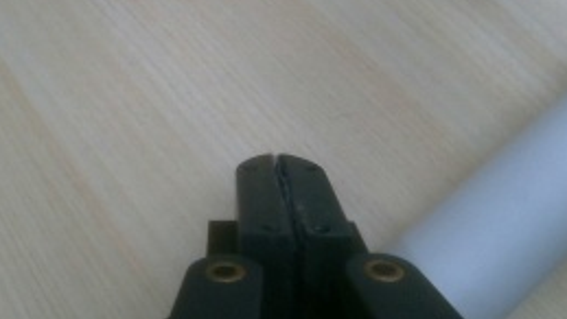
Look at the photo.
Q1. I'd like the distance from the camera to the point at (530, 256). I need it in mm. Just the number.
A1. 110

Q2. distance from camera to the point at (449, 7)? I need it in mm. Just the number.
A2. 144

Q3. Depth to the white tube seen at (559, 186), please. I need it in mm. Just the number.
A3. 120

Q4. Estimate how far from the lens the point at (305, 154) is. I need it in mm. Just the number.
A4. 125

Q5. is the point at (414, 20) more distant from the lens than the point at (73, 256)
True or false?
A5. True

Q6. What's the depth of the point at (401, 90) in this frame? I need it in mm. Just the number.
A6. 134

